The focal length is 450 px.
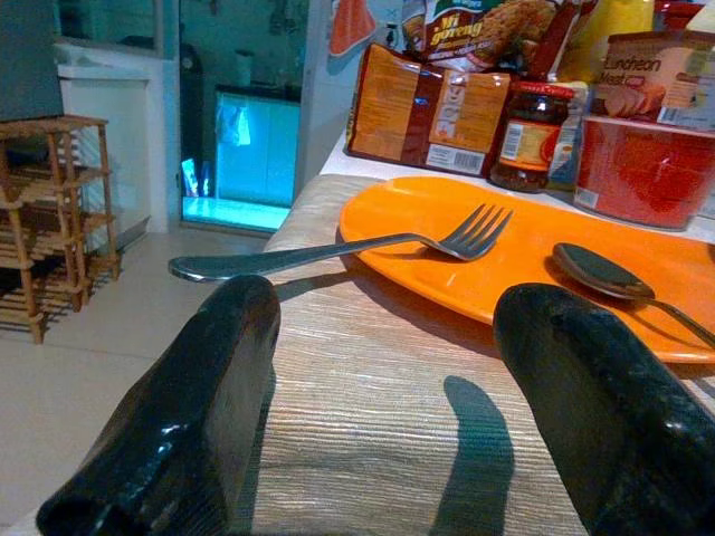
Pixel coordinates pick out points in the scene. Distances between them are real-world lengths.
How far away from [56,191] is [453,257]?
1367 millimetres

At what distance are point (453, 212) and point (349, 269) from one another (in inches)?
5.28

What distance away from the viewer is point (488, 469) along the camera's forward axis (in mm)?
125

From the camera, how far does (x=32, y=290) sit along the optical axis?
1233 millimetres

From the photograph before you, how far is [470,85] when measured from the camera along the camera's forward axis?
50.4 centimetres

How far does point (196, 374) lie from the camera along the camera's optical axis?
64mm

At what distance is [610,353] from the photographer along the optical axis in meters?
0.069

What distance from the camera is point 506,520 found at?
130 millimetres

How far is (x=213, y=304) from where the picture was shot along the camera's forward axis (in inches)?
3.30

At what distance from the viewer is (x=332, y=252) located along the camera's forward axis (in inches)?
7.27

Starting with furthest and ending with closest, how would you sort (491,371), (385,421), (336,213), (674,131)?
(674,131)
(336,213)
(491,371)
(385,421)

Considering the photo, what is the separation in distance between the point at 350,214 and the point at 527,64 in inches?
14.46

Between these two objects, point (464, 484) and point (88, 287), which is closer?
point (464, 484)

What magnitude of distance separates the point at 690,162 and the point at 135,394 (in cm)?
46.6

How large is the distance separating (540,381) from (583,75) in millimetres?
564

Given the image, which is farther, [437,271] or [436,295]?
[437,271]

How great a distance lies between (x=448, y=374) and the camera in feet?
0.485

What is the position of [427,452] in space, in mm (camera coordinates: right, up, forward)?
(20, -52, 125)

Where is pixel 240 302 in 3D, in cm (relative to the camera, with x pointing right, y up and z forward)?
(-2.2, -0.7, 8.5)

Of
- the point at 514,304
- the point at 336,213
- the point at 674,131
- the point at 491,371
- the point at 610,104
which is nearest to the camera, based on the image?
the point at 514,304

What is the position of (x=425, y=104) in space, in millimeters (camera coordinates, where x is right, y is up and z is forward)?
(79, 183, 517)

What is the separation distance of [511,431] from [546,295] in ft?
0.183

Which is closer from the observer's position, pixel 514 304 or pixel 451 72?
pixel 514 304
